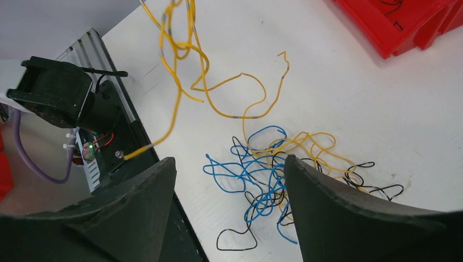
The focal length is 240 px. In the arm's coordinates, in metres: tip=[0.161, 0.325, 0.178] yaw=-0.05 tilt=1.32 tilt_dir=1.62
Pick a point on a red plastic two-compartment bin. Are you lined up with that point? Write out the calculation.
Red plastic two-compartment bin: pixel (404, 16)
Where the gripper would land if lowered straight down: (277, 198)
Offset right in the image ≈ 0.191 m
Offset up in the image ≈ 0.227 m
Image right, in the arm's axes = (cos(yaw), sin(yaw)) = (cos(-0.05), sin(-0.05)) = (0.999, -0.050)
Image up, in the arm's axes = (-sin(yaw), cos(yaw)) = (0.050, 0.999)
Move = offset right × image right + offset up × image up = 0.191 × (0.999, -0.050) + 0.227 × (0.050, 0.999) = (0.202, 0.217) m
Goal = tip + move = (0.161, 0.325) + (0.202, 0.217) = (0.363, 0.542) m
Length of the move = √(0.202² + 0.217²) = 0.296 m
Lined up (within 0.02 m)? 0.296 ≥ 0.02, so no
